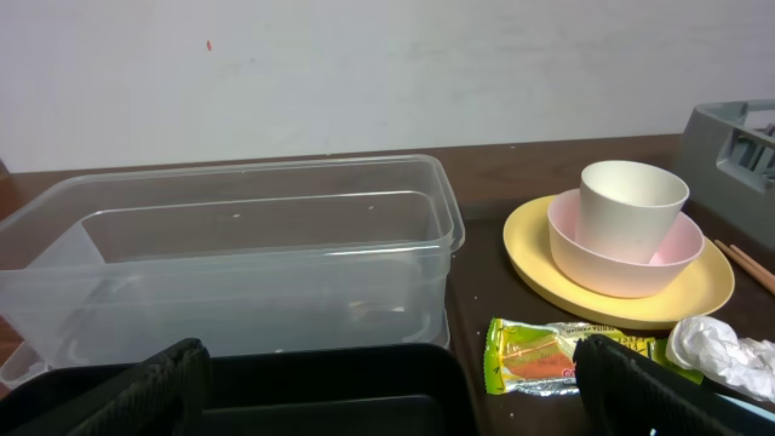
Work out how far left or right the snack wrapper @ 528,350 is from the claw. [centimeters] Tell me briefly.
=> It comes to 9.7 cm right.
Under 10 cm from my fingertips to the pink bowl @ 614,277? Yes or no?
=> No
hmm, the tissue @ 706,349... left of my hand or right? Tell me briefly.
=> The tissue @ 706,349? right.
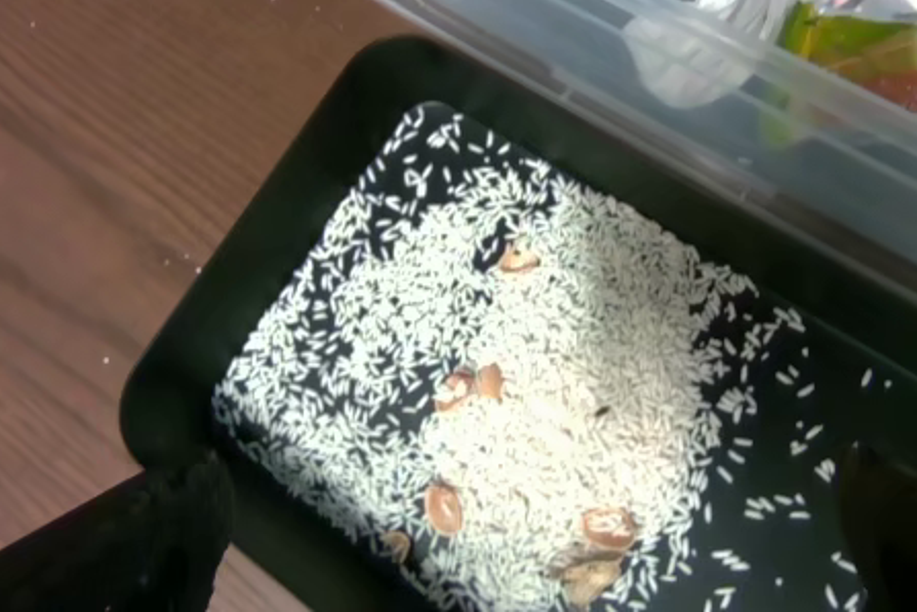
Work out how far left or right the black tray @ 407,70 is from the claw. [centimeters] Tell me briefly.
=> It comes to 4.9 cm left.
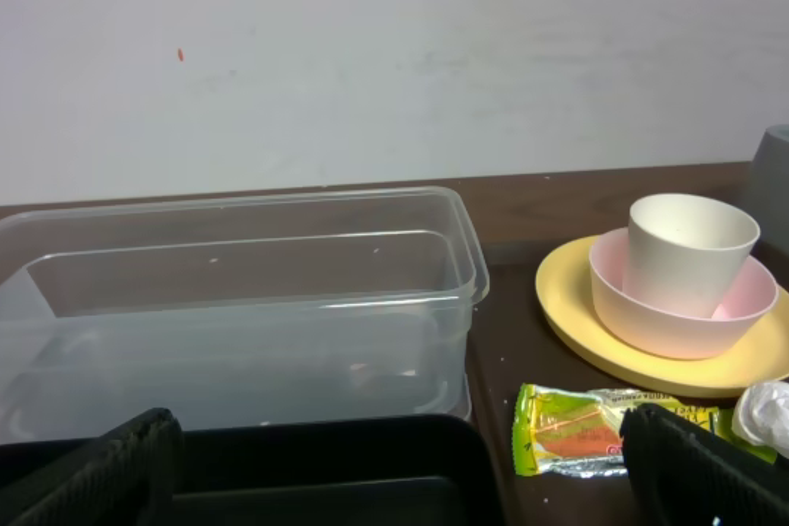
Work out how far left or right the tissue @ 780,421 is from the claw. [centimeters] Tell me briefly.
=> It comes to 18.9 cm right.
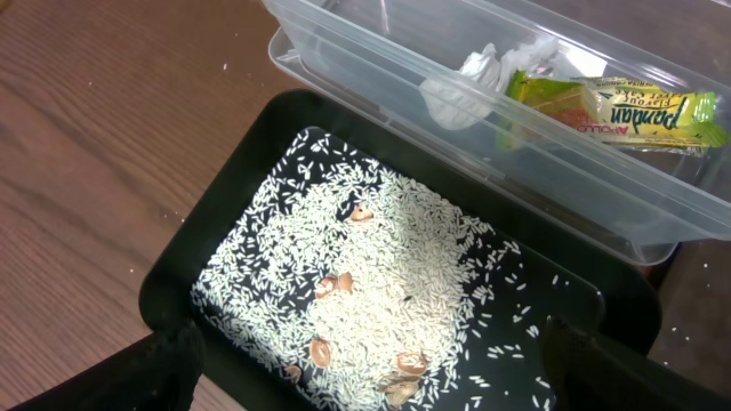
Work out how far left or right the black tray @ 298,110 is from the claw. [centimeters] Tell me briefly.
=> It comes to 5.1 cm left.
